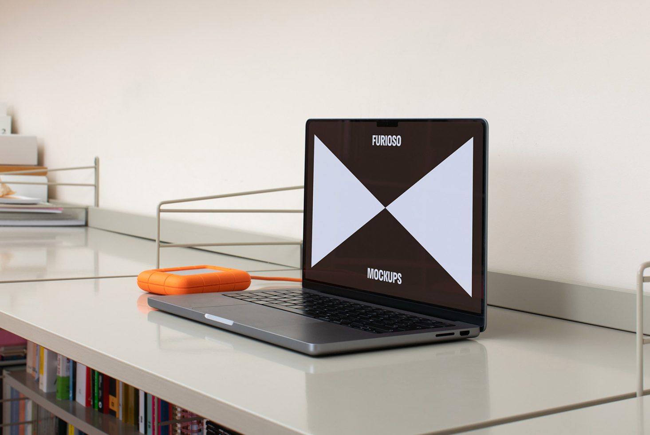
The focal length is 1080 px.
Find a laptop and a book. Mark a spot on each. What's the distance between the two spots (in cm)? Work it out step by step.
Laptop: pixel (376, 241), depth ≈ 123.7 cm
Book: pixel (62, 377), depth ≈ 169.2 cm
Gap across the image ≈ 52.2 cm
Depth gap = 169.2 - 123.7 = 45.5 cm
Straight-line distance = sqrt(gap across the image^2 + depth gap^2) = sqrt(52.2^2 + 45.5^2) = 69.2 cm
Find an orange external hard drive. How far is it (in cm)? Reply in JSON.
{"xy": [192, 279], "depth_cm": 128.3}
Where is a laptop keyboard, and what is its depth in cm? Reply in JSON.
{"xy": [339, 310], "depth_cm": 117.6}
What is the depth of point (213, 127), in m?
1.932
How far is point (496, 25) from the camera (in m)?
1.359
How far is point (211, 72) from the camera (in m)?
1.940
